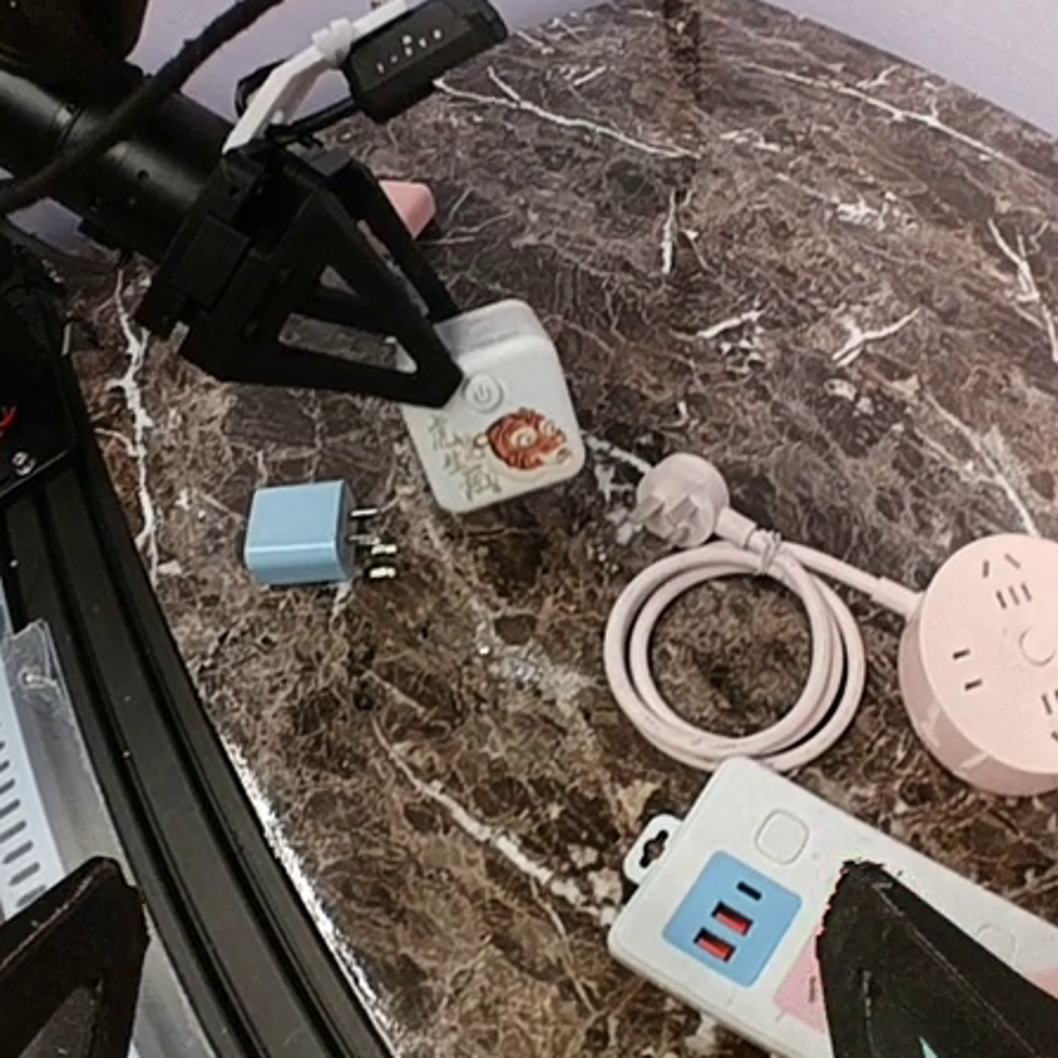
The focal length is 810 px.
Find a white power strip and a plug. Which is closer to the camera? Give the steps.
White power strip: at (723, 919), depth ≈ 22.5 cm
Plug: at (680, 495), depth ≈ 31.6 cm
Compare the depths: 22.5 < 31.6
Answer: white power strip
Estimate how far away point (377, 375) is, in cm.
25.9
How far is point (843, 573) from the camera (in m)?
0.30
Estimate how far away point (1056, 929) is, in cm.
19.6
